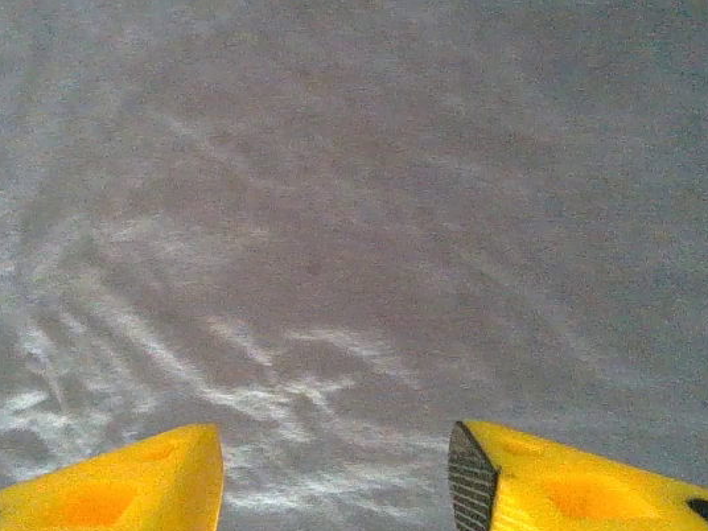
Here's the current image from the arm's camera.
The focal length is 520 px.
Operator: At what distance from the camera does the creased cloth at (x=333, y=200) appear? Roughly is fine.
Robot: 18 cm
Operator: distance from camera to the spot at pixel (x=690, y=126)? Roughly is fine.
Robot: 14 cm
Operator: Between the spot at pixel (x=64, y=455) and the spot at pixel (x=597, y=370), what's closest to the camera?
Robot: the spot at pixel (x=597, y=370)
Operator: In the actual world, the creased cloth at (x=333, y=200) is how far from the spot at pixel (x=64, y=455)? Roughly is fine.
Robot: 25 cm
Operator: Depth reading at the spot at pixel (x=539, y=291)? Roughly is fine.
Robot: 17 cm
